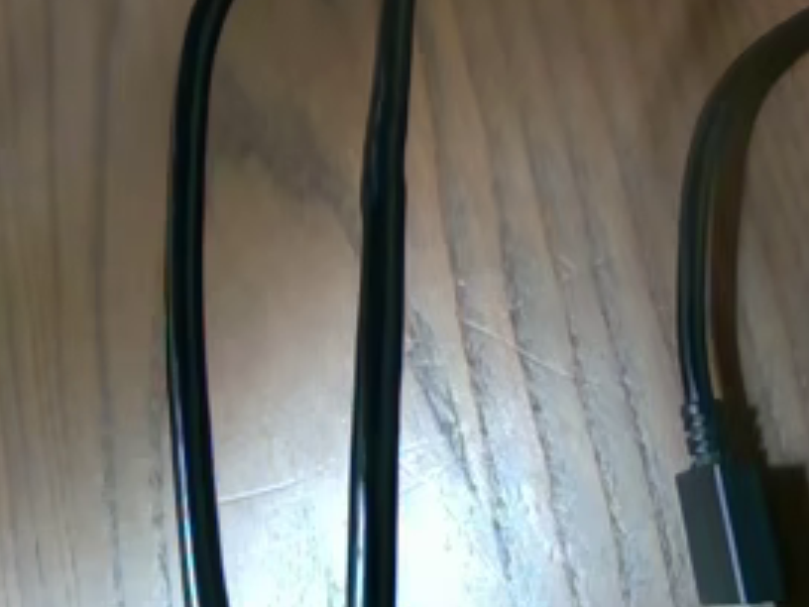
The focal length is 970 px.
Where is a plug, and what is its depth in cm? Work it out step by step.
Position in the image: (724, 492)
Endpoints: (698, 584), (779, 567)
Span in the image = √((779 - 698)² + (584 - 567)²) = 83 px
Real span ≈ 1.2 cm
Distance from the camera = focal length · real span / span in the image = 970 · 1.2 / 83 = 14.0 cm
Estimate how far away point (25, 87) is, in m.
0.25
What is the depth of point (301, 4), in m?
0.20
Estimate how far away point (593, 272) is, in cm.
16.6
